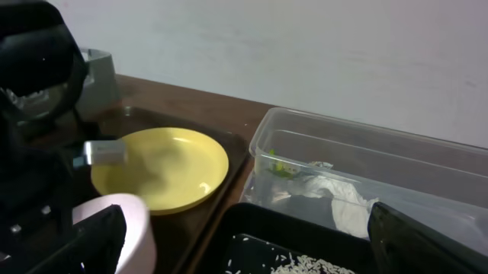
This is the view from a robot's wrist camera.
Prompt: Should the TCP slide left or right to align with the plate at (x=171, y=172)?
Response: Left

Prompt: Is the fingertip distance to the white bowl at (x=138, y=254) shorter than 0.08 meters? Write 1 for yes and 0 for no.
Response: 0

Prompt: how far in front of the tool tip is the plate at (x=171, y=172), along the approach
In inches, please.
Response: About 9.2 inches

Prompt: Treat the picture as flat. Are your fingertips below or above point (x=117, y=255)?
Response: Above

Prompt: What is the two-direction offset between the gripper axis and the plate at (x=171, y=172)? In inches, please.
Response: Left: 4.1 inches; down: 5.0 inches

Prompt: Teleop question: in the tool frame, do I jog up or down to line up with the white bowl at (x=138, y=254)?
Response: Down

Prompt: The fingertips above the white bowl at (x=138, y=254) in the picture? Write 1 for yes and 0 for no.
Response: 1

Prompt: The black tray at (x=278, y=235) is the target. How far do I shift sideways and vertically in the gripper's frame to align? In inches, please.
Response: Right: 1.6 inches; down: 5.6 inches

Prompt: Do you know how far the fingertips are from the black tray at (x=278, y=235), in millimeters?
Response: About 196 millimeters

